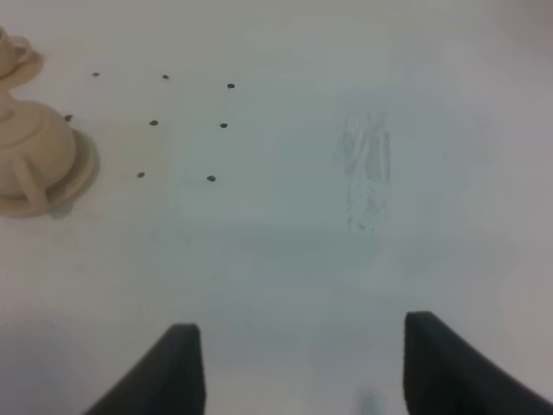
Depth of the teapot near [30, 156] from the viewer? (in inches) About 17.0 in
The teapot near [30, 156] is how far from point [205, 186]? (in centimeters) About 14.5 cm
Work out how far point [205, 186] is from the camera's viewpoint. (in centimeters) About 48.2 cm
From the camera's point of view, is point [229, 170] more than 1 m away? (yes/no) No
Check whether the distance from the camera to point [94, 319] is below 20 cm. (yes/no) No
